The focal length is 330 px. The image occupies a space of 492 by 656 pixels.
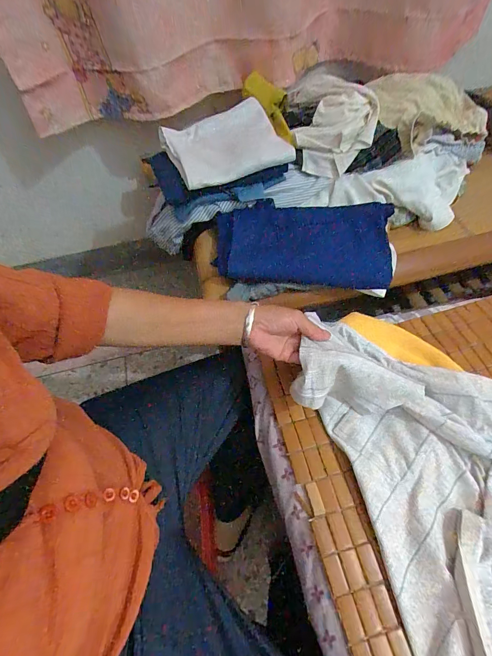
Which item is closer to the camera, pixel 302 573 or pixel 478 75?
pixel 302 573

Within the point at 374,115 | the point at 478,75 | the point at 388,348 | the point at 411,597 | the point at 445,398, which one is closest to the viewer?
the point at 411,597

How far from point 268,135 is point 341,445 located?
610mm

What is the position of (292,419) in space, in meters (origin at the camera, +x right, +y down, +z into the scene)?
(0.068, 0.135, 0.487)

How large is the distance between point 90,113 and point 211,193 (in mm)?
461

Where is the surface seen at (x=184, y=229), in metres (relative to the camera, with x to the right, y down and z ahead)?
(-0.130, -0.209, 0.696)

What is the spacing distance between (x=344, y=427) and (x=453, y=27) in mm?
1107

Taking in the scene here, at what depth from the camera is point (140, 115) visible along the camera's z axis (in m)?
0.79

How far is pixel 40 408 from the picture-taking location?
23.5cm

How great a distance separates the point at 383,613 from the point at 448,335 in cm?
40.8

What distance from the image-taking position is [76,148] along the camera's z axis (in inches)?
32.77

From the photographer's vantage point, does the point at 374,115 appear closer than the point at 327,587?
No

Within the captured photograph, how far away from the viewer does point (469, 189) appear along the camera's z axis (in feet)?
2.52

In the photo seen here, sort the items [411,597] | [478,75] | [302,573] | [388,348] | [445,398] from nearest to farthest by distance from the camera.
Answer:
[411,597]
[302,573]
[445,398]
[388,348]
[478,75]

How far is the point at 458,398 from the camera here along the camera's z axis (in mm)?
473

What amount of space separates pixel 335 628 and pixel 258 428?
0.25 m

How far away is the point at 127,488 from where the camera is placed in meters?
0.34

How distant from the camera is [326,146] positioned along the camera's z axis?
0.67 m

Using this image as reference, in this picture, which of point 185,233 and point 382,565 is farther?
point 185,233

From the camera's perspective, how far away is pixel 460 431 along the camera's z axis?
443mm

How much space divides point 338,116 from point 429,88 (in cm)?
24.3

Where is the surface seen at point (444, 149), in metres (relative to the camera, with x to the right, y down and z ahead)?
(0.454, -0.408, 0.753)

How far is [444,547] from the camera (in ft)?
1.29
